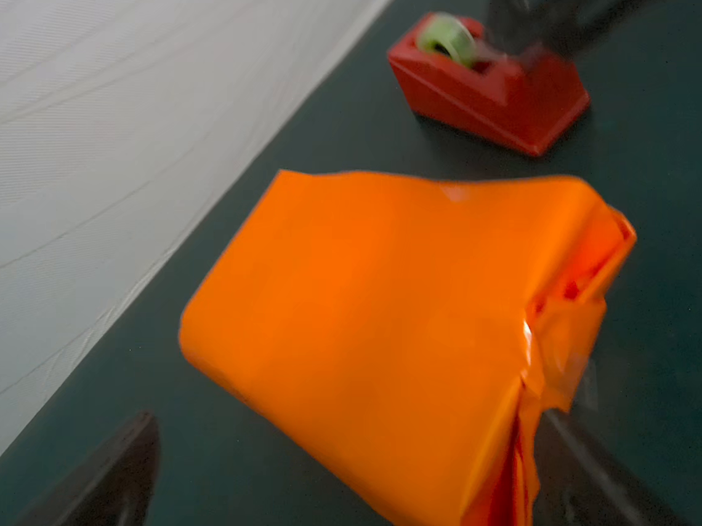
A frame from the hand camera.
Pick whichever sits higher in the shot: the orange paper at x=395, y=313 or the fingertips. the orange paper at x=395, y=313
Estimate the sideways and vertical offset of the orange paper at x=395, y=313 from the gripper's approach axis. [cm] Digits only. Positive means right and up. (2.5, -3.5)
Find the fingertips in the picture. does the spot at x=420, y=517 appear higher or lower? lower
